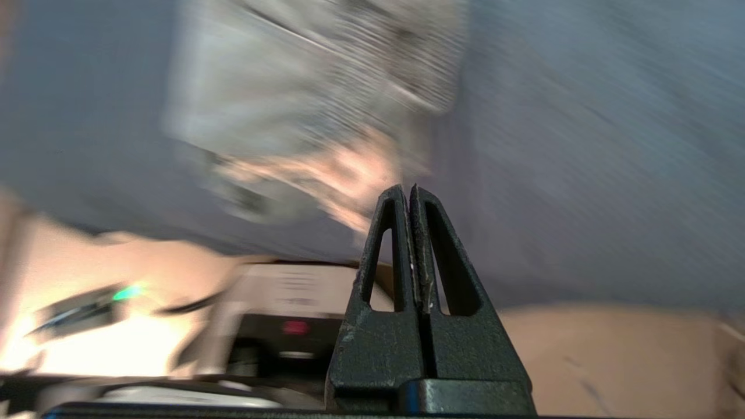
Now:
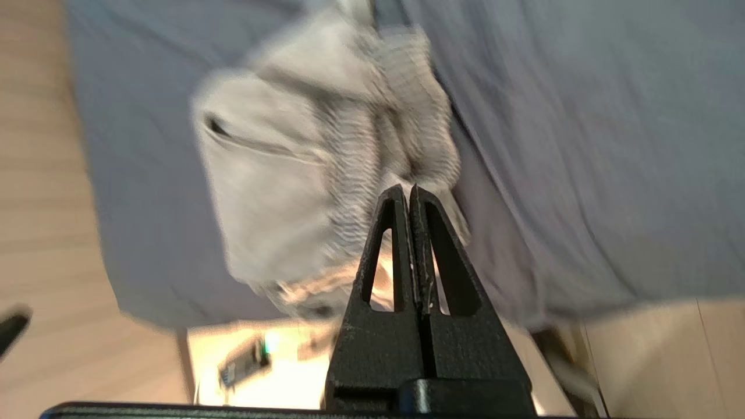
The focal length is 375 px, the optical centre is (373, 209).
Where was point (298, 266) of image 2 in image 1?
[266, 142]
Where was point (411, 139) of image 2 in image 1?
[416, 65]
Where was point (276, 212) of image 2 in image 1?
[260, 84]
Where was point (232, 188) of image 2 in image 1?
[220, 48]
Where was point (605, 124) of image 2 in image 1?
[564, 108]
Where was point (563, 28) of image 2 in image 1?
[554, 30]
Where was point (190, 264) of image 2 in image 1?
[117, 126]
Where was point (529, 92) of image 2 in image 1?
[517, 66]
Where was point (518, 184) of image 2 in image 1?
[485, 134]
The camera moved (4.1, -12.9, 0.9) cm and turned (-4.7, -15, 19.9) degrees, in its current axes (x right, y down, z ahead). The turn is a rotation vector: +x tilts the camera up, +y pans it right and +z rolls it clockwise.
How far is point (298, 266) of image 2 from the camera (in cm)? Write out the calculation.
In image 1: (266, 142)
Lens distortion: small
With the camera's turn undone = (266, 142) rotated by (4.7, 15, -19.9) degrees = (343, 137)
Parallax in y = 137 - 266 = -129 px
Pixels from centre = 137 - 209 = -72 px
Depth = (focal length * move down - pixels from centre * move ahead) / parallax = (375 * (-12.9) - (-72) * 0.9) / (-129) = (-4837.5 - (-64.8)) / (-129) = -4772.7 / (-129) = 37.0 cm
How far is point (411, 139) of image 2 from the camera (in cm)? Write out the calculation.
In image 1: (416, 65)
Lens distortion: small
With the camera's turn undone = (416, 65) rotated by (4.7, 15, -19.9) degrees = (459, -4)
Parallax in y = -4 - 139 = -143 px
Pixels from centre = -4 - 209 = -213 px
Depth = (focal length * move down - pixels from centre * move ahead) / parallax = (375 * (-12.9) - (-213) * 0.9) / (-143) = (-4837.5 - (-191.7)) / (-143) = -4645.8 / (-143) = 32.5 cm
